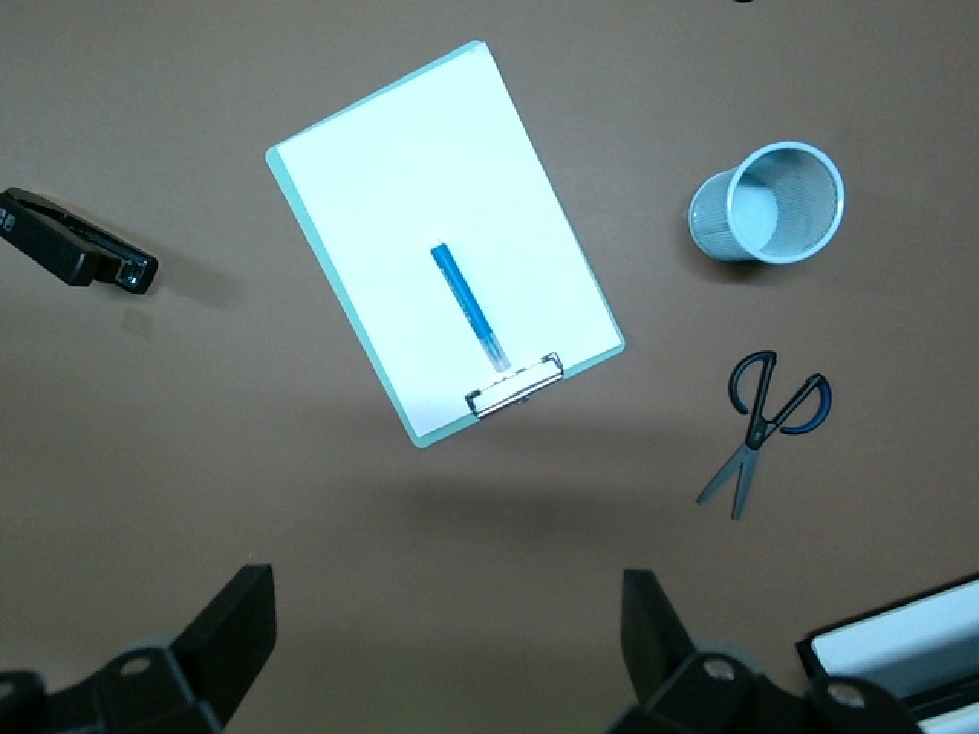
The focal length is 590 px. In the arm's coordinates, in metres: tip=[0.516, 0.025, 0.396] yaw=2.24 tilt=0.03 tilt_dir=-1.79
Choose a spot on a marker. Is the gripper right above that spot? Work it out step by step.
Marker: pixel (468, 308)
Going straight down, the gripper lands at: (486, 395)
Gap right in the image ≈ -0.015 m
Gap up in the image ≈ 0.081 m
Image right, in the arm's axes = (cos(yaw), sin(yaw)) = (cos(2.24), sin(2.24)) = (-0.620, 0.784)
Image up, in the arm's axes = (-sin(yaw), cos(yaw)) = (-0.784, -0.620)
Move = gap right · image right + gap up · image up = -0.015 · (-0.620, 0.784) + 0.081 · (-0.784, -0.620) = (-0.054, -0.062) m
New position = tip + move = (0.516, 0.025) + (-0.054, -0.062) = (0.462, -0.037) m
Length of the move = √((-0.054)² + (-0.062)²) = 0.082 m
Lined up (within 0.02 m)? 0.082 ≥ 0.02, so no
